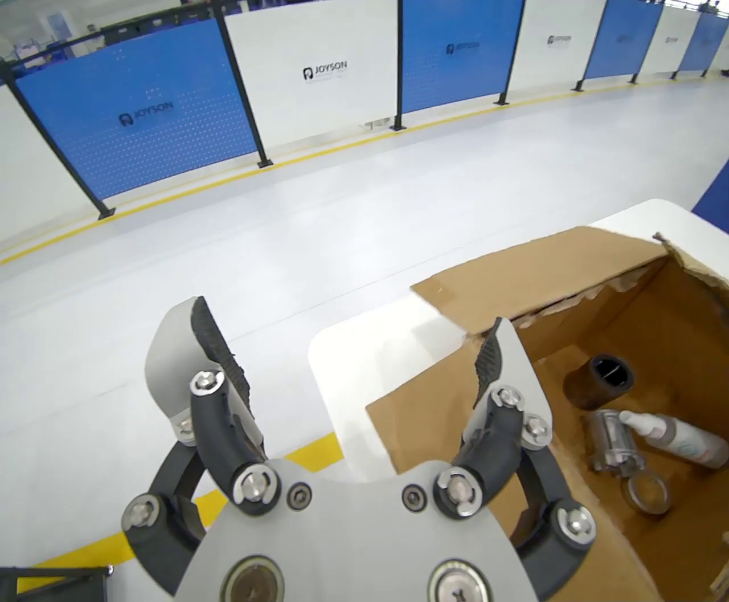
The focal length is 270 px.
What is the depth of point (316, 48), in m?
2.042
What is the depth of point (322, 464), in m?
0.938
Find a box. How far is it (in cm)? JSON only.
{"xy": [578, 293], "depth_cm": 28.1}
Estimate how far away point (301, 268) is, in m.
1.559
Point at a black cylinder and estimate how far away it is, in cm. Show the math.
Pixel: (583, 383)
Edge pixels: (568, 399), (626, 364)
Span in pixels = √((626 − 568)² + (399 − 364)²) = 68 px
Physical span ≈ 8.7 cm
Distance from the camera = focal length × physical span / span in pixels = 270 × 8.7 / 68 = 34.5 cm
